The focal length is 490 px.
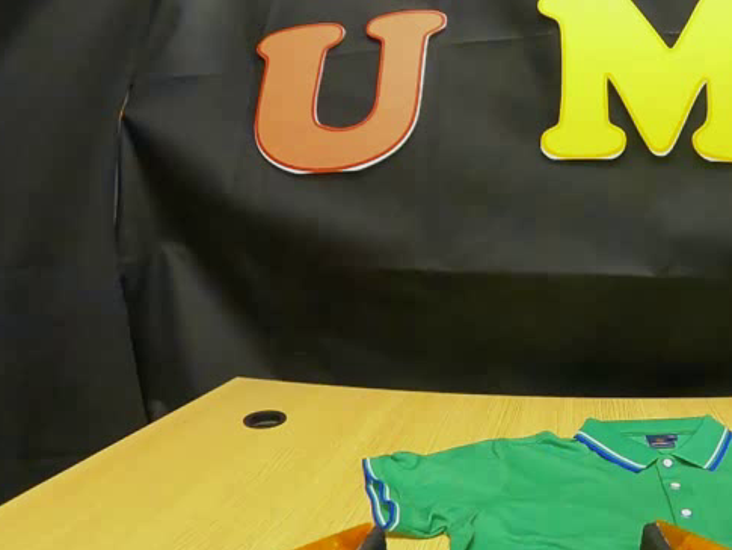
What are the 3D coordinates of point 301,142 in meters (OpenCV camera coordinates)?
(-0.110, -0.225, 0.718)

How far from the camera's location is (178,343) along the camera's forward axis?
0.812 meters

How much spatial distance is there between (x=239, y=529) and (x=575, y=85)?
2.269ft

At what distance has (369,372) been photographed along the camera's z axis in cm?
72.1

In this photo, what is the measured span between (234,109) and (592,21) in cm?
56.7

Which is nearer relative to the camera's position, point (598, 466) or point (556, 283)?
point (598, 466)

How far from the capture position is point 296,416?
59.0 centimetres

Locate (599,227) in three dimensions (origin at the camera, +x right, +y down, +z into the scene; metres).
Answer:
(0.294, -0.074, 0.562)

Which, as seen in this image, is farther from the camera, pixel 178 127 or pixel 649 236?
pixel 178 127

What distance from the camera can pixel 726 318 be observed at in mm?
487

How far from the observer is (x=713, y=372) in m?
0.506

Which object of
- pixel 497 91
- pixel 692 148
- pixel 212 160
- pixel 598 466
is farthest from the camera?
pixel 212 160

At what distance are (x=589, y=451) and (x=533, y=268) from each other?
0.285 metres

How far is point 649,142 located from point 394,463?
53.2 centimetres

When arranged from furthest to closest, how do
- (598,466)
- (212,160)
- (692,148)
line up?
(212,160), (692,148), (598,466)

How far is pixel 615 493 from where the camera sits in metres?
0.322

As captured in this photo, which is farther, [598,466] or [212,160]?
[212,160]

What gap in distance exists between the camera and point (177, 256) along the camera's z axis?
2.628 ft

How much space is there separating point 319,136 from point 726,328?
658mm

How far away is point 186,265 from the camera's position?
31.51 inches

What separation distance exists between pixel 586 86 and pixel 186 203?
650 millimetres

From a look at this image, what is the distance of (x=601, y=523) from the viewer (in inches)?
11.26

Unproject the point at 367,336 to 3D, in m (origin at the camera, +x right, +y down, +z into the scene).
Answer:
(0.000, 0.101, 0.714)
